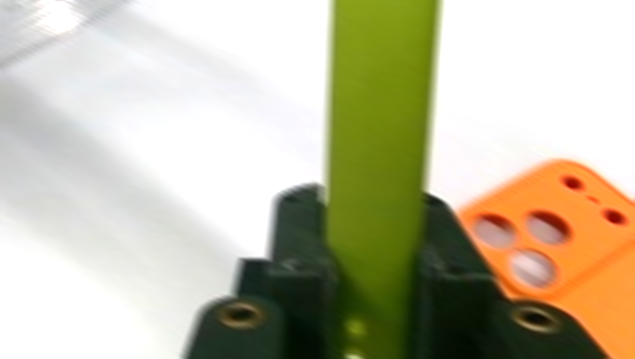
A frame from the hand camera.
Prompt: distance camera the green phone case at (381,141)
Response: 7.9 cm.

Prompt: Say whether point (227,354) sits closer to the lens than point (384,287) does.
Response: Yes.

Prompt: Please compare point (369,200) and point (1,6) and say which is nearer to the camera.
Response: Point (369,200).

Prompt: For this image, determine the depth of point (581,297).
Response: 19.0 cm.

